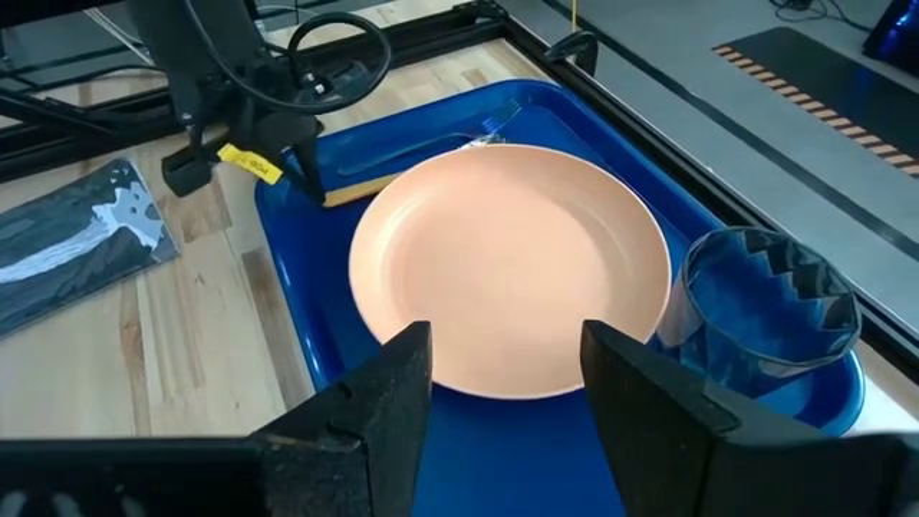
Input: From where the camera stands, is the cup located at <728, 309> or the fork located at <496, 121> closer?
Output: the cup
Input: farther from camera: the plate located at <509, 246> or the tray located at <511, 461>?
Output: the plate
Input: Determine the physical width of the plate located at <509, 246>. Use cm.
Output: 25.2 cm
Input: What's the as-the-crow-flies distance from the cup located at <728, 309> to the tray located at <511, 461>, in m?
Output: 0.174 m
